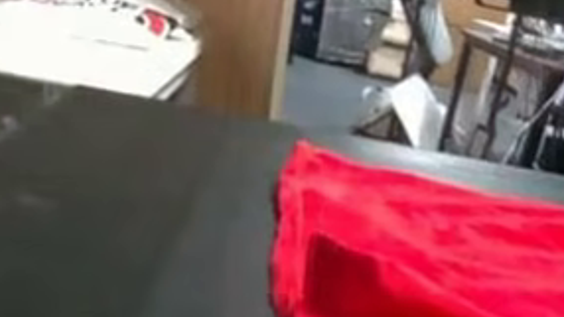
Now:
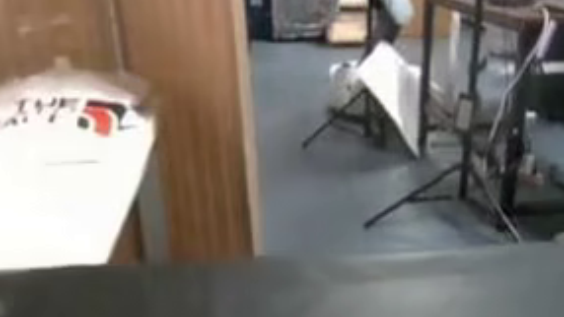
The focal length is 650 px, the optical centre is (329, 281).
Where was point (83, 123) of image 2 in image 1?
[140, 20]
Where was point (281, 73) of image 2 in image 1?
[315, 89]
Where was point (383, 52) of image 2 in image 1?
[416, 82]
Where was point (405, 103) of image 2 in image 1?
[426, 137]
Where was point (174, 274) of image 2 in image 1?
[199, 111]
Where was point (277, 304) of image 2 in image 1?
[278, 142]
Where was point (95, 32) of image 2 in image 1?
out of view
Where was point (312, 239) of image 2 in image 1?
hidden
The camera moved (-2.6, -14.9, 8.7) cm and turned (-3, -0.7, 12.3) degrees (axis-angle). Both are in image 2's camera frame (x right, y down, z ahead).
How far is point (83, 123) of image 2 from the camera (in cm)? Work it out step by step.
In image 1: (140, 20)
Lens distortion: small
With the camera's turn undone = (140, 20) rotated by (3, 0.7, -12.3) degrees = (89, 28)
Parallax in y = 28 − 123 = -95 px
Pixels from centre = 28 − 281 = -253 px
Depth = (focal length × move down − pixels from centre × move ahead) ÷ parallax = (650 × (-14.9) − (-253) × 8.7) ÷ (-95) = (-9685 − (-2201.1)) ÷ (-95) = -7483.9 ÷ (-95) = 78.8 cm
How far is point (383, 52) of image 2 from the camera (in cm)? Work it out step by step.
In image 1: (416, 82)
Lens distortion: small
With the camera's turn undone = (416, 82) rotated by (3, 0.7, -12.3) degrees = (377, 29)
Parallax in y = 29 − 52 = -23 px
Pixels from centre = 29 − 281 = -252 px
Depth = (focal length × move down − pixels from centre × move ahead) ÷ parallax = (650 × (-14.9) − (-252) × 8.7) ÷ (-23) = (-9685 − (-2192.4)) ÷ (-23) = -7492.6 ÷ (-23) = 325.8 cm
